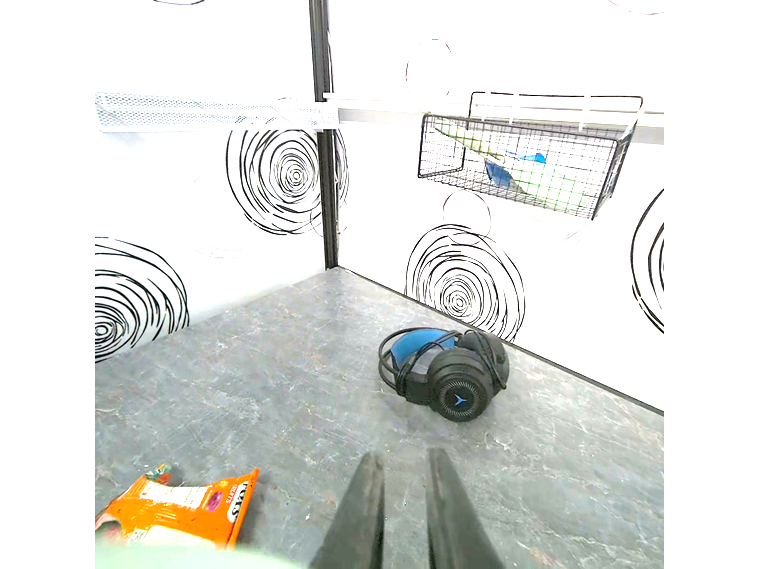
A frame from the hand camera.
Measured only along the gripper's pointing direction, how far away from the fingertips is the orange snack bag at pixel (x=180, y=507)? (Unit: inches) 5.1
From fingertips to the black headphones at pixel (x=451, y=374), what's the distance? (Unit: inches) 14.5
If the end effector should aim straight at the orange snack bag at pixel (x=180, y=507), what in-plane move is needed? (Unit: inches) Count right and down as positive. [-8.7, 9.6]
